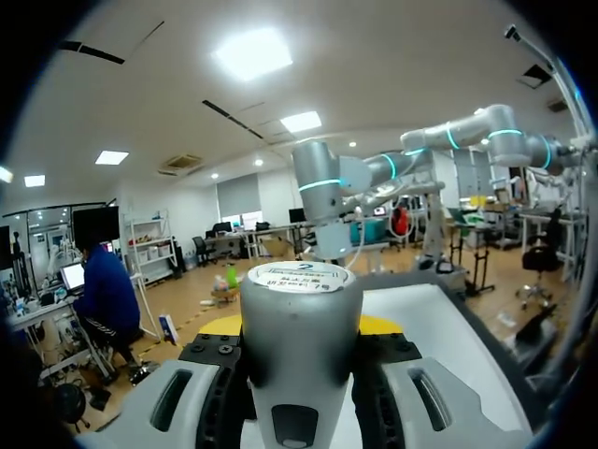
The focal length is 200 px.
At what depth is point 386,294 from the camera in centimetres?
58.2

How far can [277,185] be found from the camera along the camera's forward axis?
5.384m

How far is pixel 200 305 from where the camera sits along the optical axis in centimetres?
243.8

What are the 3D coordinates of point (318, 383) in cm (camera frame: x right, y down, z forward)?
(0.6, 6.3, 6.4)

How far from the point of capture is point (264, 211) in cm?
548.7

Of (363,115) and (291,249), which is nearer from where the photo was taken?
(363,115)

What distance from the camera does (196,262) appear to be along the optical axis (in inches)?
197.03

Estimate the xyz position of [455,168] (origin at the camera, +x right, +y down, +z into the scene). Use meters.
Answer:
(3.661, -1.519, 3.574)

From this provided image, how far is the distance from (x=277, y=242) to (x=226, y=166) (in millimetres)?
2444

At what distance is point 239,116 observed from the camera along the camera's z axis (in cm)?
249.0

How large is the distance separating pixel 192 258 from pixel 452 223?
5.840 metres

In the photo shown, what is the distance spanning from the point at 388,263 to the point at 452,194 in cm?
260.8

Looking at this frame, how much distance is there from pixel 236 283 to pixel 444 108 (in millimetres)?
4540

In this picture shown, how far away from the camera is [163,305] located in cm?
239.1

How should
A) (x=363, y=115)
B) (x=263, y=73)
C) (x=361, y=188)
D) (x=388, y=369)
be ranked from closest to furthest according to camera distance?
(x=388, y=369) → (x=361, y=188) → (x=263, y=73) → (x=363, y=115)

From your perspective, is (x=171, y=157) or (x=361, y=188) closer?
(x=361, y=188)

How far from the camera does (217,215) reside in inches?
229.32

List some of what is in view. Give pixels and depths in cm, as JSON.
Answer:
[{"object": "probe", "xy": [299, 327], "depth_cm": 6.3}]
